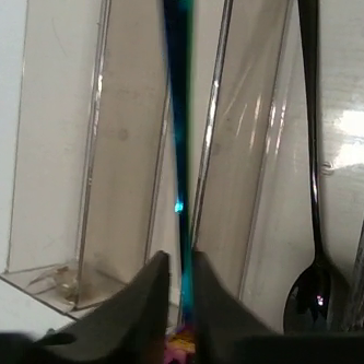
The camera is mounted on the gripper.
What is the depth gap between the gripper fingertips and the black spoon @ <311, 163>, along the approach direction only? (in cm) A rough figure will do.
9
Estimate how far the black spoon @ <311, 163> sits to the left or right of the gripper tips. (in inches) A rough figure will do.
3 to the right
